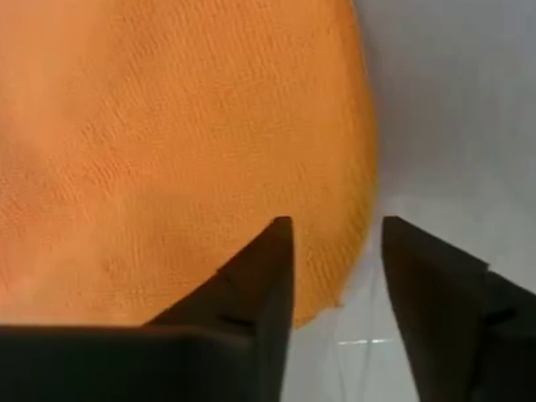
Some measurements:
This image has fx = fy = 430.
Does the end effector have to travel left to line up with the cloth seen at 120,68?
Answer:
Yes
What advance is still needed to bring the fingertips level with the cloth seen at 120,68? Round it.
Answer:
About 4 cm.
